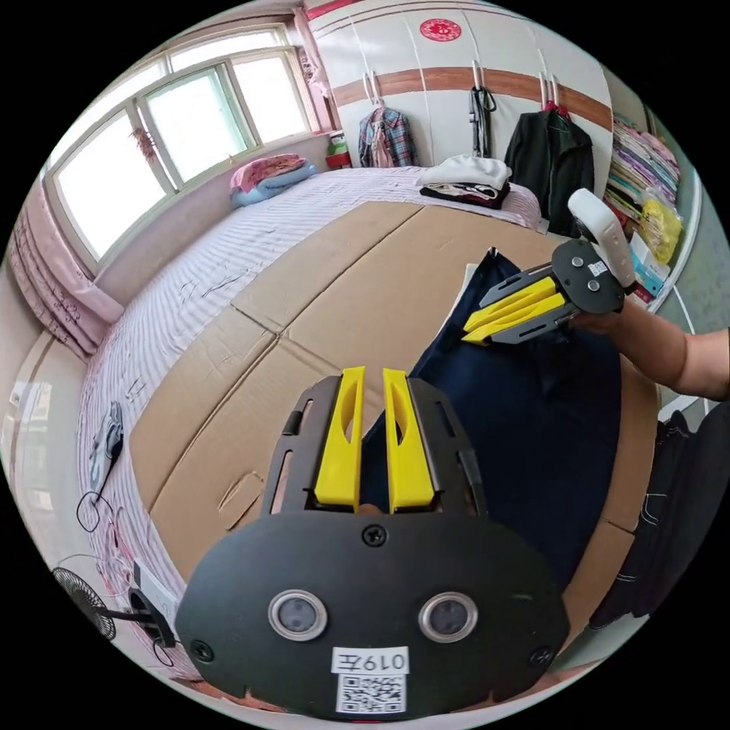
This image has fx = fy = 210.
Between point (361, 359) and point (397, 188), the one more in the foreground is point (361, 359).
The range from the camera to point (534, 500) is 9.0 inches.
Point (244, 484) appears at a camera distance of 12.9 inches.
The estimated depth of point (377, 442) from the camera is 12.3 inches.
